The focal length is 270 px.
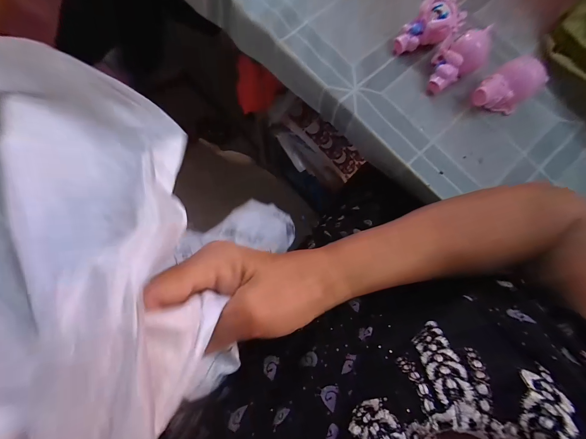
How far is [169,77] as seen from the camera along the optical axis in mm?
937

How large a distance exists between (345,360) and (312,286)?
0.055 m

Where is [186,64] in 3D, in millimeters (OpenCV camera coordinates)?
(-365, -531, 927)

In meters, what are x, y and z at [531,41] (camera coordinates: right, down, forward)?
(0.351, -0.262, 0.399)

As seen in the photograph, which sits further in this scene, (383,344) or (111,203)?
(111,203)

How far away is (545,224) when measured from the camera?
192mm

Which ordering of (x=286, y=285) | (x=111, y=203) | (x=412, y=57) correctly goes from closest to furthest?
(x=286, y=285) → (x=111, y=203) → (x=412, y=57)

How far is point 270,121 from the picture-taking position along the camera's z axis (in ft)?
2.653

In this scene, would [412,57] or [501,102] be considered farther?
[412,57]

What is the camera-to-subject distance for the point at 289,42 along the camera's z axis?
40.5 centimetres

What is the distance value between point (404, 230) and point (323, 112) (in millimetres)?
306

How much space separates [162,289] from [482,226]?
21.3 centimetres

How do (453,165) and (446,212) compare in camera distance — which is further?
(453,165)

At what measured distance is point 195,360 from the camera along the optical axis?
0.402 ft

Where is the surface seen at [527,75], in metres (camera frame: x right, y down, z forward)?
(0.308, -0.190, 0.356)

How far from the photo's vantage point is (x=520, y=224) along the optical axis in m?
0.191

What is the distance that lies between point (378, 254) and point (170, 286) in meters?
0.139

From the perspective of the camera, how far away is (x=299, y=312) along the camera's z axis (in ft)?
0.504

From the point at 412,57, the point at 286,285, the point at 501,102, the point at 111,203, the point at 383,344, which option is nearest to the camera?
the point at 286,285

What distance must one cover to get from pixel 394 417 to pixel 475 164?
372 mm

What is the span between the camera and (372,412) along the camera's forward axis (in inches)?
5.14

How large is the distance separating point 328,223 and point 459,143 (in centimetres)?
23.7

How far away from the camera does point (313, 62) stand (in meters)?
0.402
